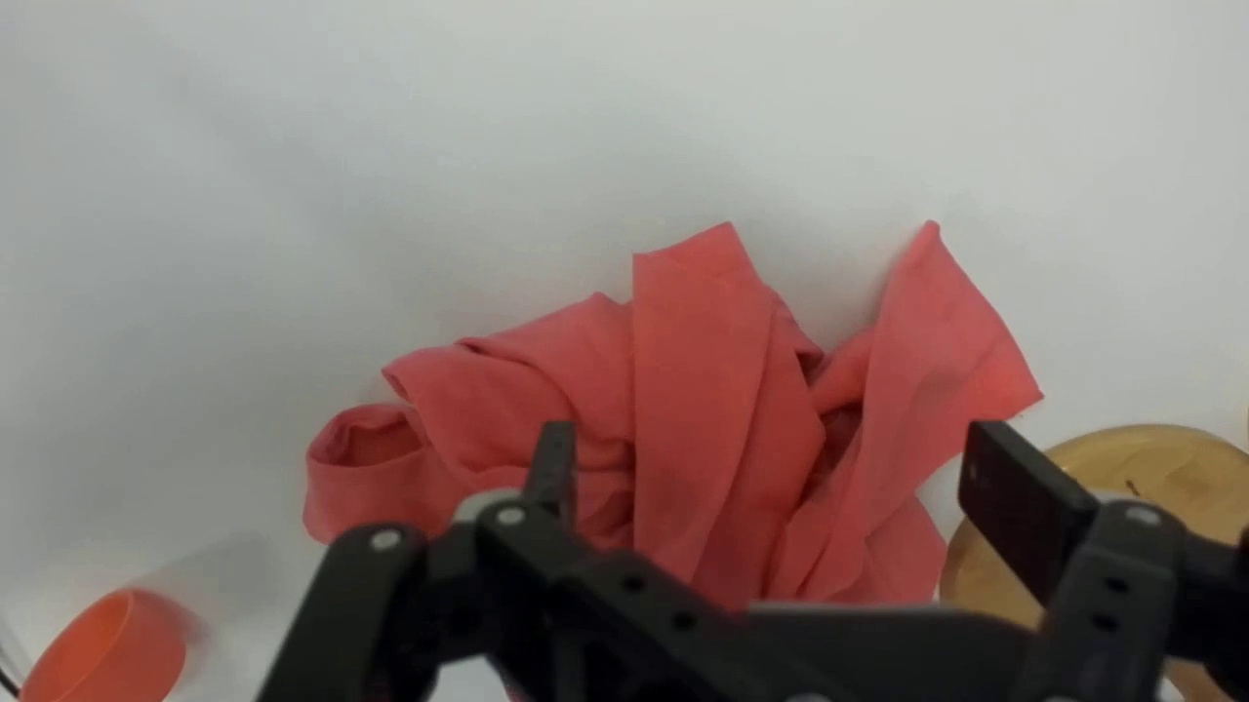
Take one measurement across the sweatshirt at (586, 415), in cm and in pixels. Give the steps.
True span: about 29.2 cm
Edges: (335, 417), (1017, 414)
Span in pixels = sqrt((1017 - 335)^2 + (417 - 414)^2) = 682 px
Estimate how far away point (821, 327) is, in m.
0.306
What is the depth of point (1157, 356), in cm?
31.4
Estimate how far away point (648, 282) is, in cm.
26.5
